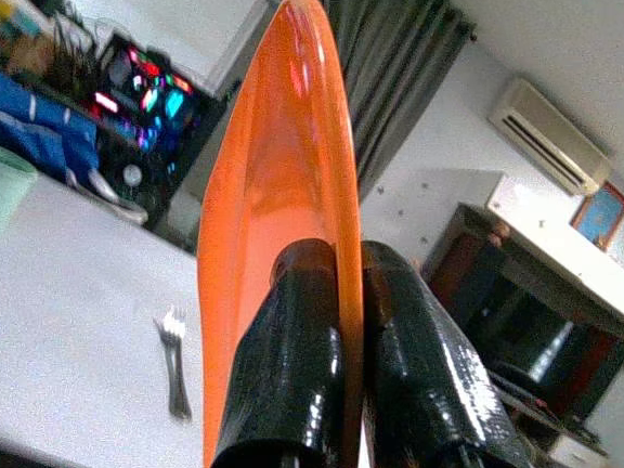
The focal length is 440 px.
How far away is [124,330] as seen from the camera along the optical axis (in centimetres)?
45.5

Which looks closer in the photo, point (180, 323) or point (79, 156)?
point (180, 323)

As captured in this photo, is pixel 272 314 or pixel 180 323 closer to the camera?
pixel 272 314

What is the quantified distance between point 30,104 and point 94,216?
0.954ft

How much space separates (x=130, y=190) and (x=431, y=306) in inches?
48.51

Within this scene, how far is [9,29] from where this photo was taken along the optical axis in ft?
3.440

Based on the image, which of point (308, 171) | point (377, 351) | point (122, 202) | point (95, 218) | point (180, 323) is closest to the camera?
point (377, 351)

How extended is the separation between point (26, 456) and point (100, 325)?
0.632ft

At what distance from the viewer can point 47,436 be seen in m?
0.270

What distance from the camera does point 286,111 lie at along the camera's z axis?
15.1cm

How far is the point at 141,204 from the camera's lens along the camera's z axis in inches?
45.58

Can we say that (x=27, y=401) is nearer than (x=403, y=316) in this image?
No

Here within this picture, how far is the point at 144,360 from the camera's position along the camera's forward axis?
1.392 feet

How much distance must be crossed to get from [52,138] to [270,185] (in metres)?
0.913

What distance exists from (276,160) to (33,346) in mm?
301

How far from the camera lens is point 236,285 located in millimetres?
178

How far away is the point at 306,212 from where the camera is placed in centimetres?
13.8

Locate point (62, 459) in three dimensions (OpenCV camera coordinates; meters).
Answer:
(-0.147, 0.133, 0.259)

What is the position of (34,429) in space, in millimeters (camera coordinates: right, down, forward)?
(-171, 120, 269)

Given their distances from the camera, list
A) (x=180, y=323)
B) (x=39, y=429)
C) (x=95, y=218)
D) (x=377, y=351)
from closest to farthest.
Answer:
(x=377, y=351) → (x=39, y=429) → (x=180, y=323) → (x=95, y=218)

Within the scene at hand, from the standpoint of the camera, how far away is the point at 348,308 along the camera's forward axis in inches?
2.67

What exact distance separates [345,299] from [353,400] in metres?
0.015

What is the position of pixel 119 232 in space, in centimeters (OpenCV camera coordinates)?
(-34.9, -0.3, 79.2)
